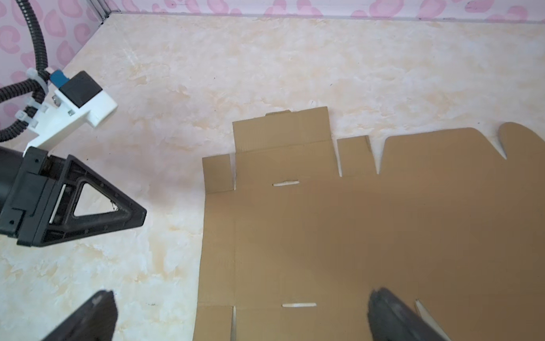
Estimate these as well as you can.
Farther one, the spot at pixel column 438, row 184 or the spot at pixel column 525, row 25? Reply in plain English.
That would be the spot at pixel column 525, row 25.
